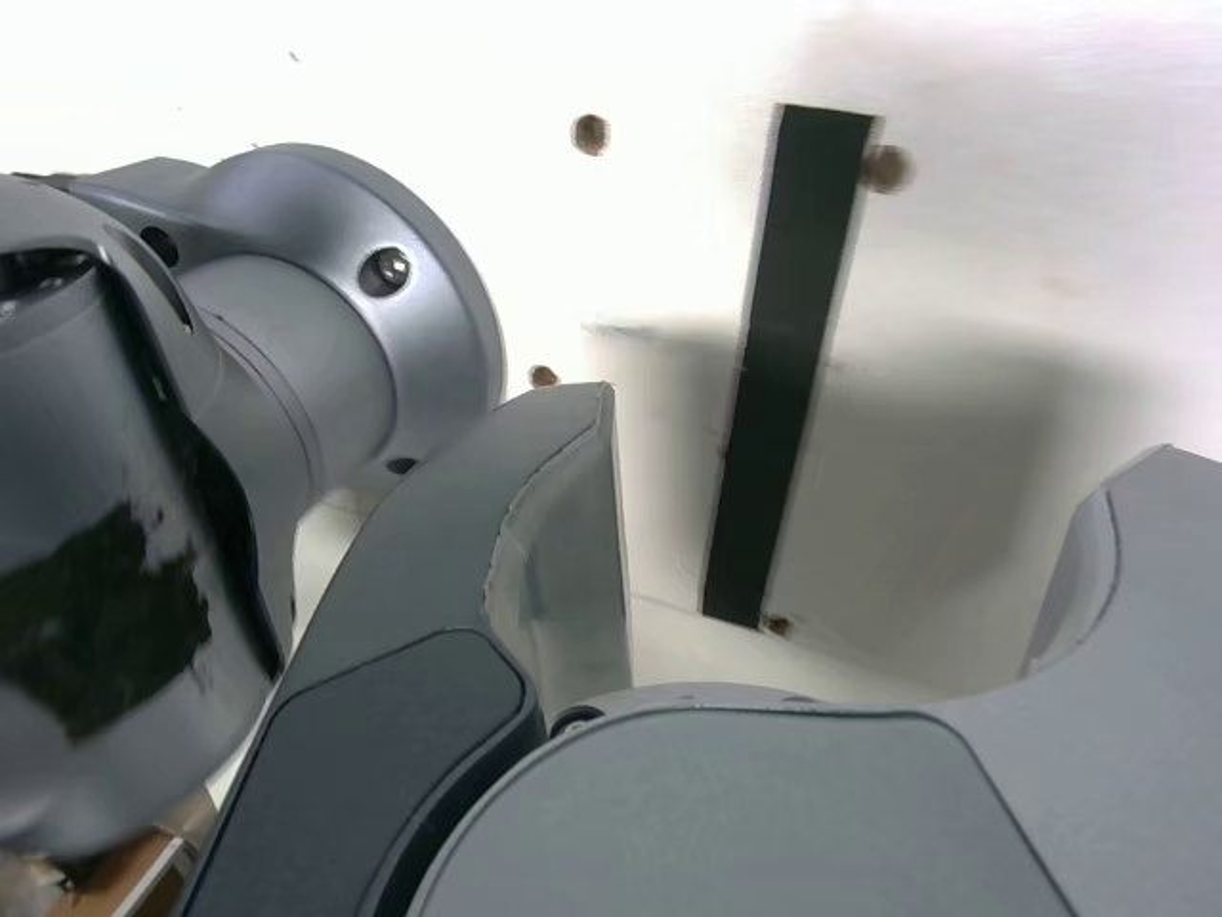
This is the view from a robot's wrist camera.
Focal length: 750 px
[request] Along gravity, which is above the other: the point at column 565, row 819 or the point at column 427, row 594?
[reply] The point at column 565, row 819.
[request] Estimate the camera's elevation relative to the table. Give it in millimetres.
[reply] 169mm.
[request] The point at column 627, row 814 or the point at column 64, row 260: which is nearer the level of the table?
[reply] The point at column 64, row 260.
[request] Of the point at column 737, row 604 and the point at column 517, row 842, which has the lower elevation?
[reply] The point at column 737, row 604.
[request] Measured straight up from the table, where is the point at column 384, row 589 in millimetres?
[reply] 122mm.
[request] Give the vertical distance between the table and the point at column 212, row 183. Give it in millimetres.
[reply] 16mm.
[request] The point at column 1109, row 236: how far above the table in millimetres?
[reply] 0mm.
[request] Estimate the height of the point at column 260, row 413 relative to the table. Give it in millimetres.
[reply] 65mm.
